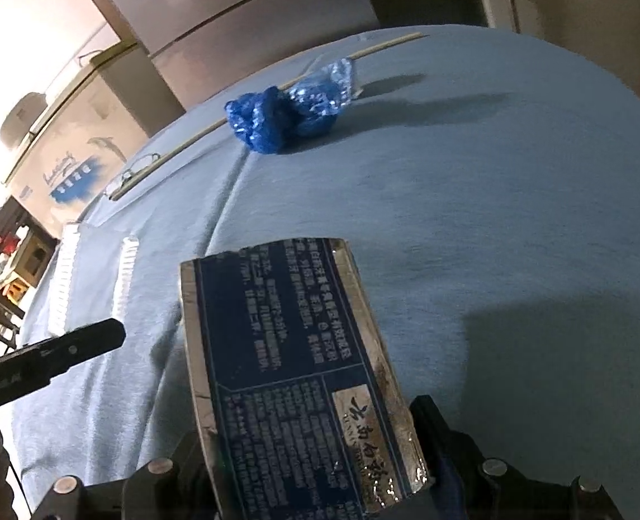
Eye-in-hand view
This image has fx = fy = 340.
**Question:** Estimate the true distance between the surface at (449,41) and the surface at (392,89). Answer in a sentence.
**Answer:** The distance from the surface at (449,41) to the surface at (392,89) is 0.185 m.

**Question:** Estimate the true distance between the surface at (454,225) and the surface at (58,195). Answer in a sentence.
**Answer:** The distance from the surface at (454,225) to the surface at (58,195) is 1.717 m.

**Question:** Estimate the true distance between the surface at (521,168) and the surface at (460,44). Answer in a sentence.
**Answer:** The distance from the surface at (521,168) to the surface at (460,44) is 0.309 m.

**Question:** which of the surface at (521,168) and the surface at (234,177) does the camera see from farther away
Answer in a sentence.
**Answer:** Of the surface at (521,168) and the surface at (234,177), the one with the larger depth is the surface at (234,177).

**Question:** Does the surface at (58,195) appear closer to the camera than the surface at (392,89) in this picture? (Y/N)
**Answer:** N

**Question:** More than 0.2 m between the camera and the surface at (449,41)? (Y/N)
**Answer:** Y

